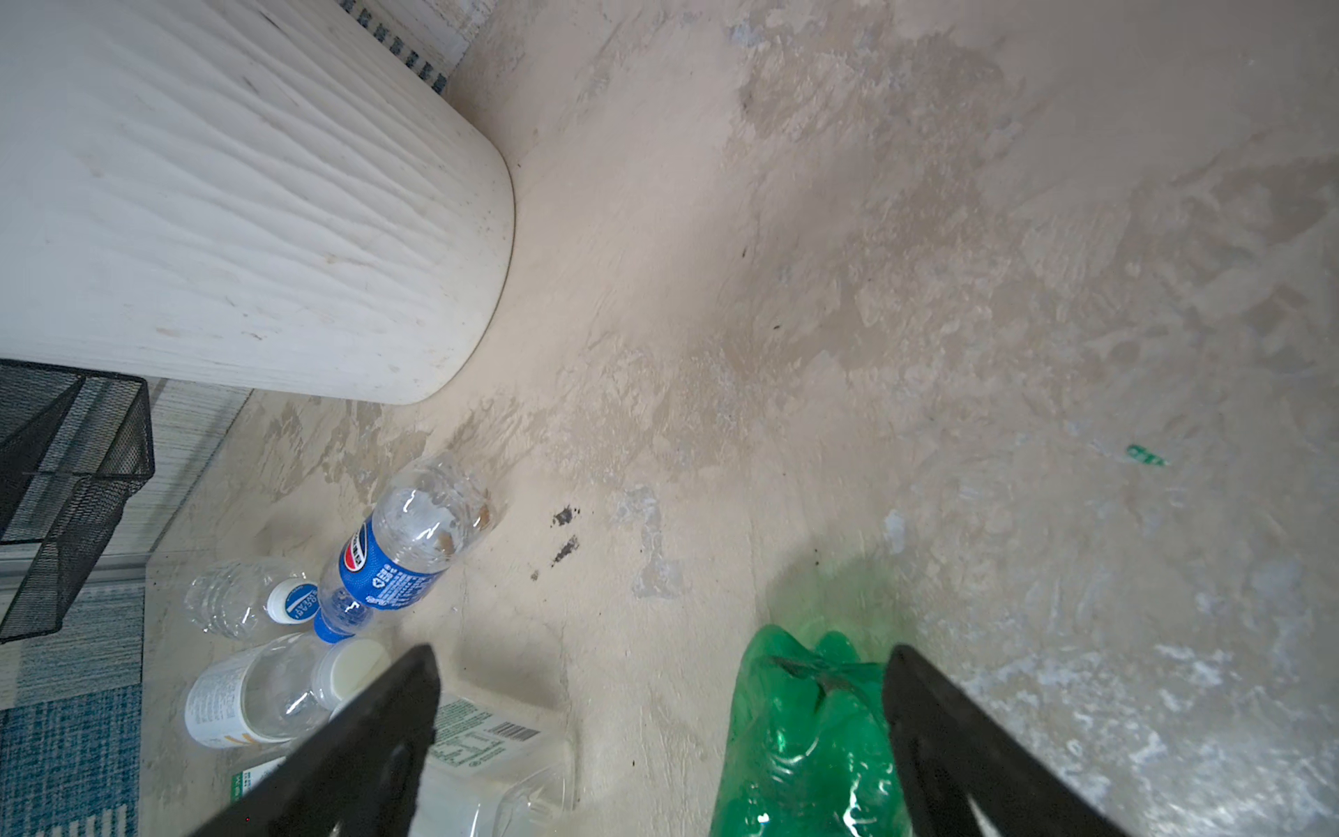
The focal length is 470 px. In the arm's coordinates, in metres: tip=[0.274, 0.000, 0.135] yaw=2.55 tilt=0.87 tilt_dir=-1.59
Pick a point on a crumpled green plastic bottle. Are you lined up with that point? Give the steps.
Crumpled green plastic bottle: pixel (803, 730)
Where the gripper would land if lowered straight down: (825, 609)
Gap right in the picture ~ 0.003 m
Gap up in the picture ~ -0.029 m
Picture right, in the arm's axes = (cos(yaw), sin(yaw)) = (cos(2.55), sin(2.55)) = (-0.830, 0.558)
Picture up, in the arm's axes = (-sin(yaw), cos(yaw)) = (-0.558, -0.830)
Move = gap right * picture right + gap up * picture up = 0.003 * (-0.830, 0.558) + (-0.029) * (-0.558, -0.830) = (0.014, 0.026) m
New position = tip + move = (0.274, 0.000) + (0.014, 0.026) = (0.288, 0.026) m
Distance to move = sqrt(0.014**2 + 0.026**2) = 0.030 m
Lined up (within 0.02 m)? 0.030 >= 0.02, so no
